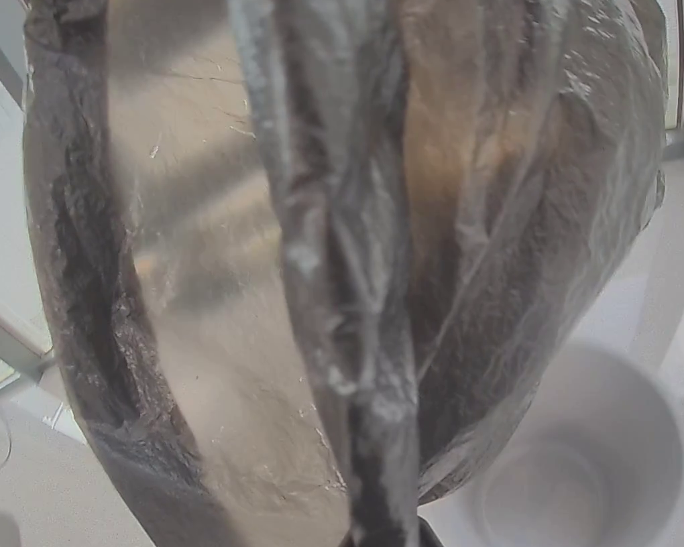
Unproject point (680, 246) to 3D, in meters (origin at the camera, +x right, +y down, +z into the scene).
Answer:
(0.664, -0.086, 0.501)

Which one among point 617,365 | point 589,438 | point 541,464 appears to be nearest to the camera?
point 617,365

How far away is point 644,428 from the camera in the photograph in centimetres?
21.4

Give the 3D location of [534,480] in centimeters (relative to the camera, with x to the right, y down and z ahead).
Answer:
(25.1, 26.6, 35.7)

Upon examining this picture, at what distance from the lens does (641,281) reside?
19.59 inches

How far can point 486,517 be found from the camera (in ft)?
1.164

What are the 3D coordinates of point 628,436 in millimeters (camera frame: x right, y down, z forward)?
(275, 147, 239)

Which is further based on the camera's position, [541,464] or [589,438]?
[541,464]

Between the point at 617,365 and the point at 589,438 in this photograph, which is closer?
the point at 617,365

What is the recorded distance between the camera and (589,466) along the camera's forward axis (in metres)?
0.321

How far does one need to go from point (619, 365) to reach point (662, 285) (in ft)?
1.383

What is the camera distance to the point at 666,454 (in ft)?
0.575

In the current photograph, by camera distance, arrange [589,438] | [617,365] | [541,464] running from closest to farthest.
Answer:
[617,365], [589,438], [541,464]

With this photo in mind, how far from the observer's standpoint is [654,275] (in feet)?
1.612

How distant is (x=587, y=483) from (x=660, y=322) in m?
0.313

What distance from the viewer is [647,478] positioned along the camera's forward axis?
198mm

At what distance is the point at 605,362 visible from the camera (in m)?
0.237

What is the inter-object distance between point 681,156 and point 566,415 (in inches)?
33.54

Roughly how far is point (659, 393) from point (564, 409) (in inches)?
5.15

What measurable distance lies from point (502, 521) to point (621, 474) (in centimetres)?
16.8

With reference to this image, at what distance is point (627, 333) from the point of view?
446 millimetres

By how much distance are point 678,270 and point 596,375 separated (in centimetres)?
46.2

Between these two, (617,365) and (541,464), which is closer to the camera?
(617,365)
